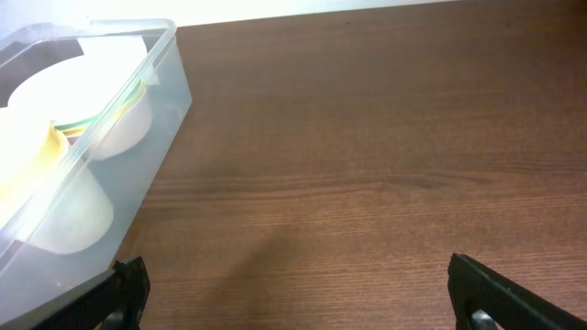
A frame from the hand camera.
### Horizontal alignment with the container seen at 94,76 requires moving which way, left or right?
Left

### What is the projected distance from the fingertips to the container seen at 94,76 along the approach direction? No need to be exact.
26 centimeters

